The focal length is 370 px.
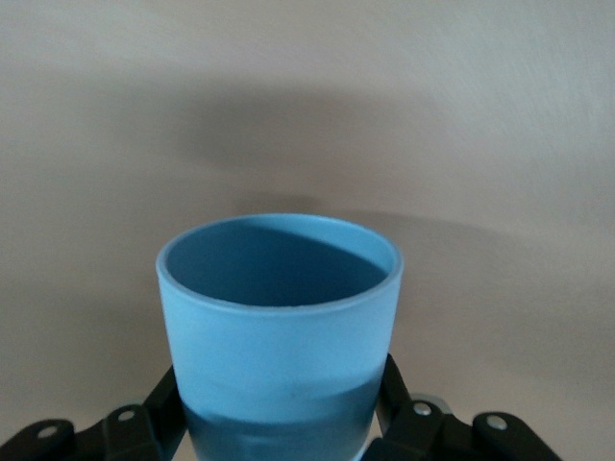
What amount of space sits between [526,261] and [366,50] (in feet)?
0.415

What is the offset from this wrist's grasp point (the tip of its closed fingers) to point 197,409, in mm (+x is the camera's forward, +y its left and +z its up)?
(-48, 24, 4)

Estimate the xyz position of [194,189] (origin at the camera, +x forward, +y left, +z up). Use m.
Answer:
(0.198, 0.061, 0.023)

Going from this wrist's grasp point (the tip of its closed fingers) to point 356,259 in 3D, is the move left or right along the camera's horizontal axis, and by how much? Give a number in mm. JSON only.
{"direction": "right", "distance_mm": 29}

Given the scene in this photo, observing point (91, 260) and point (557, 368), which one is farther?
point (91, 260)

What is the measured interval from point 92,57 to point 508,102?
7.76 inches

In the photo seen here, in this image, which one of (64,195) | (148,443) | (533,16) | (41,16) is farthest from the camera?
(64,195)

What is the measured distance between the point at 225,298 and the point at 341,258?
5.1 cm

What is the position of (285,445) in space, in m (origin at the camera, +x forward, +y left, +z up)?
(0.112, 0.007, -0.065)

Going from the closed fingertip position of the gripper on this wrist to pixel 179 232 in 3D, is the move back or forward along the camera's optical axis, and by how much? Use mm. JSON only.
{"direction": "forward", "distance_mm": 44}

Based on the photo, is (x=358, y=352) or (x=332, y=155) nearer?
(x=358, y=352)

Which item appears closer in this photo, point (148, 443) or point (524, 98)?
point (148, 443)

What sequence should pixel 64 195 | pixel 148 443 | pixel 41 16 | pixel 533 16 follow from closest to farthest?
pixel 148 443 < pixel 533 16 < pixel 41 16 < pixel 64 195

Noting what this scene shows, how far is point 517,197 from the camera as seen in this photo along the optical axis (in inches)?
6.79

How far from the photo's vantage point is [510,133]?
0.537 feet

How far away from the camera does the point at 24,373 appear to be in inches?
10.58

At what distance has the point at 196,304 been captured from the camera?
10.0cm

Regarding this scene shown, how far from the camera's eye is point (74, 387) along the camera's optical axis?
26.5 centimetres

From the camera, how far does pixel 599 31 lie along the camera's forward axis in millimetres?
146

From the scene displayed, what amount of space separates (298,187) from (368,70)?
2.49 inches

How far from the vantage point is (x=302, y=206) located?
19.1 centimetres

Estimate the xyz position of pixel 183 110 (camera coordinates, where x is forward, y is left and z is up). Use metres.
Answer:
(0.184, 0.063, 0.060)

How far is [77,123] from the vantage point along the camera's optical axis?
0.195 metres

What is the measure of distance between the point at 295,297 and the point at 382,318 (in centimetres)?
6.3

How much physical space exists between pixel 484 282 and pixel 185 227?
0.162 meters

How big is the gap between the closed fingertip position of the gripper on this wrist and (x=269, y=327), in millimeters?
76

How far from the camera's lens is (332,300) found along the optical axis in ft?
0.535
